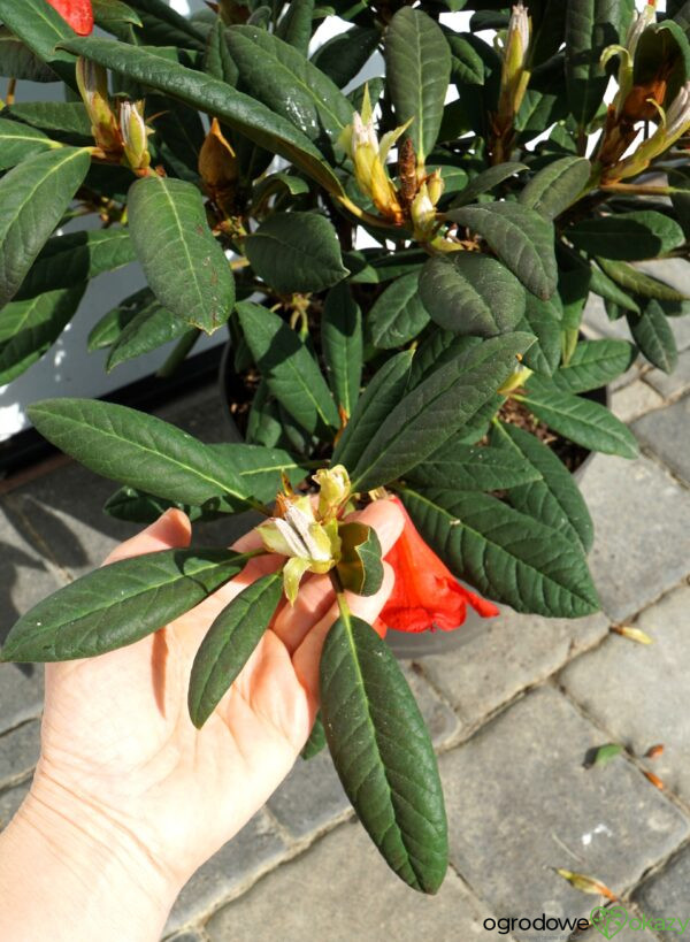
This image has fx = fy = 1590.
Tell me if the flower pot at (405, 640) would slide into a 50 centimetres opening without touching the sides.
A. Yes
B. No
A
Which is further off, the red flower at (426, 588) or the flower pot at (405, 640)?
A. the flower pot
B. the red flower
A
